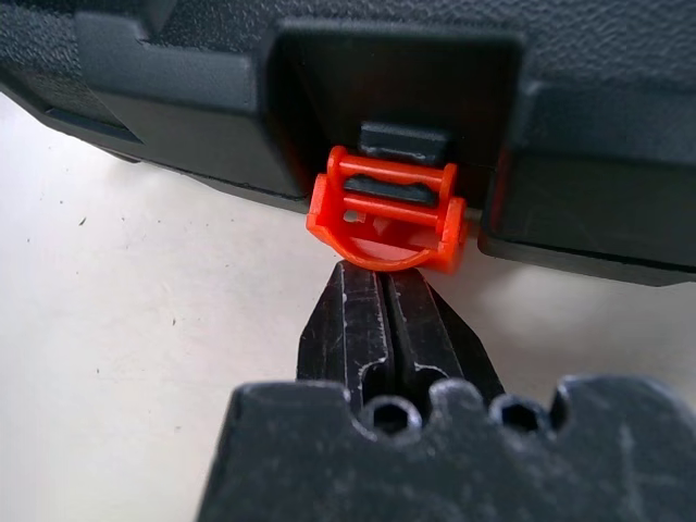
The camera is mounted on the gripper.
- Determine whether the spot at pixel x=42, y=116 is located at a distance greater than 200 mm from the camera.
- nope
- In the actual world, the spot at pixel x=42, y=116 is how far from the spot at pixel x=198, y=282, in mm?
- Best guess: 54 mm.
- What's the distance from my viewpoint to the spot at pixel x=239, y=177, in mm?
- I'd say 84 mm.
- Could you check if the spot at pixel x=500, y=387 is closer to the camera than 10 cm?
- yep
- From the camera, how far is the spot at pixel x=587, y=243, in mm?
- Depth: 68 mm.
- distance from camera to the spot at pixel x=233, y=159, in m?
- I'd estimate 0.076 m.
